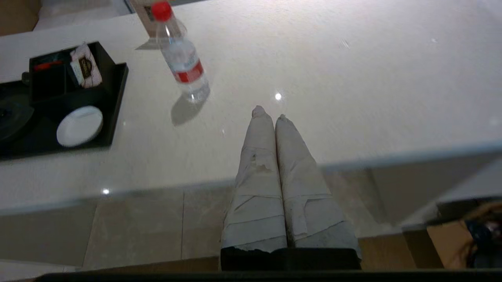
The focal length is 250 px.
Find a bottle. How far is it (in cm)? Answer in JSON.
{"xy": [177, 46], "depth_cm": 43.9}
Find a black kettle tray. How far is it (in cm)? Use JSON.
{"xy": [33, 142], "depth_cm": 53.5}
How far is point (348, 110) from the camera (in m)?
0.52
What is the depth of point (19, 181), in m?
0.49
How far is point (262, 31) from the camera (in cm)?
65.9
